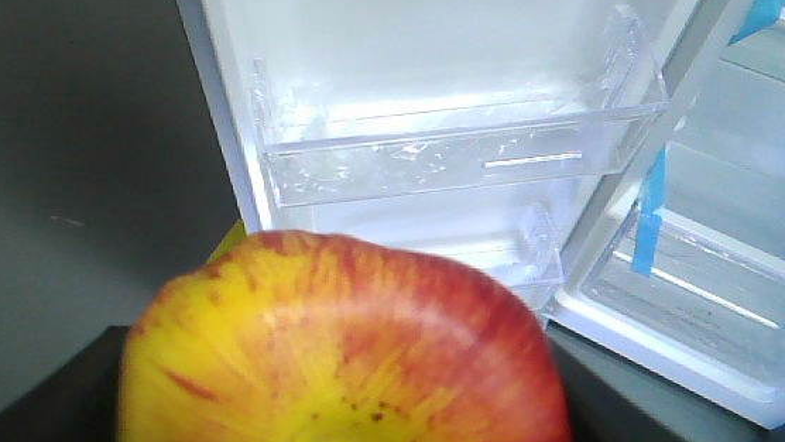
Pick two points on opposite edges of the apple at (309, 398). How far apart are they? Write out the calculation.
Real size ≈ 5.9 cm
Edges: (119, 398), (564, 398)
Size in the image = 564 − 119 = 445 px
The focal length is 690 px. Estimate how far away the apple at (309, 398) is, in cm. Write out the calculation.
Depth = focal length × real size / size in the image = 690 × 5.9 / 445 = 9.1 cm
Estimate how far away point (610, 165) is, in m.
0.53
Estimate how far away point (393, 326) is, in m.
0.09
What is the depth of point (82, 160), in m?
1.43
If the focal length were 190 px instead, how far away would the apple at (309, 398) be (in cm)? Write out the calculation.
Depth = focal length × real size / size in the image = 190 × 5.9 / 445 = 2.5 cm
